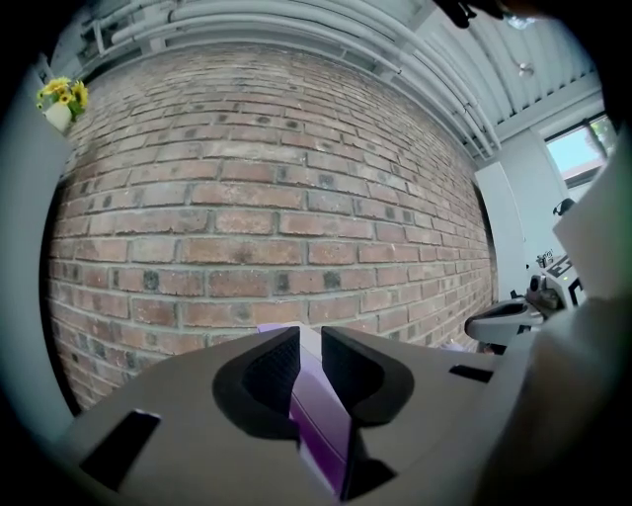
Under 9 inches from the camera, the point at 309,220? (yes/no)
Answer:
no
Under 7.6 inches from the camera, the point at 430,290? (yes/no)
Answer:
no
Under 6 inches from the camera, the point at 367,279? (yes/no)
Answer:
no
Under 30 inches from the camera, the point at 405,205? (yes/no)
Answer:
yes
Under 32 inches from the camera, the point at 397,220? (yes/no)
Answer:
yes
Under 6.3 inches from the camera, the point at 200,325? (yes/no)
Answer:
no
